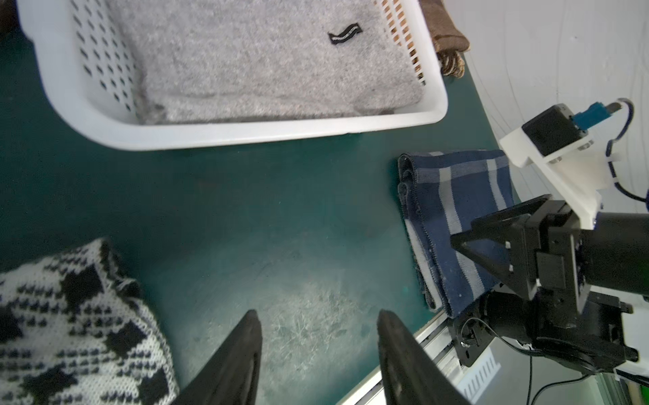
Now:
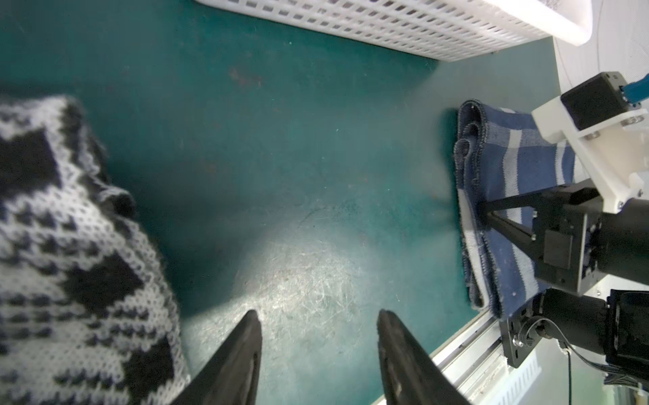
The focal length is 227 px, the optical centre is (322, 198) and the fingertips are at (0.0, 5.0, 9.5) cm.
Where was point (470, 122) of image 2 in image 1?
[406, 169]
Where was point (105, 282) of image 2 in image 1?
[126, 337]
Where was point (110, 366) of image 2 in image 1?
[130, 388]
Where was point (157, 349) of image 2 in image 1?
[157, 376]
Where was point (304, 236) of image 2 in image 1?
[260, 285]
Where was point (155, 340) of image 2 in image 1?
[155, 370]
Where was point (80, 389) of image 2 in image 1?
[114, 403]
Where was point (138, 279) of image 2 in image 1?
[143, 334]
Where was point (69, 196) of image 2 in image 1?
[107, 296]
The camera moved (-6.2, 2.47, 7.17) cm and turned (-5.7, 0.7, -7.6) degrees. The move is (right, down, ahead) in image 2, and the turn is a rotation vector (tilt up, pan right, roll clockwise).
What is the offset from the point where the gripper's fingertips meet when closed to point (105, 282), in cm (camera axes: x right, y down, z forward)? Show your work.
Same point in image 1: (126, 337)
Lens distortion: small, but non-square pixels can throw off triangulation
Depth ≈ 8.3 cm
Right of the camera ≈ -8.0 cm
Down from the camera ≈ 2.9 cm
From the fingertips = (right, down, depth) - fingertips = (-8.0, 2.9, 8.3) - (0.0, 5.0, 9.5) = (-8.0, -2.1, -1.2) cm
Would the fingertips close on that exact spot? no
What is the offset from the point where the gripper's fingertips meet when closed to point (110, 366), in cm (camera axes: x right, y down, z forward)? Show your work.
Same point in image 1: (130, 388)
Lens distortion: small, but non-square pixels can throw off triangulation
Depth ≈ 8.4 cm
Right of the camera ≈ -7.9 cm
Down from the camera ≈ 5.9 cm
From the fingertips = (right, down, depth) - fingertips = (-7.9, 5.9, 8.4) - (0.0, 5.0, 9.5) = (-7.9, 0.9, -1.1) cm
Would the fingertips close on that exact spot? no
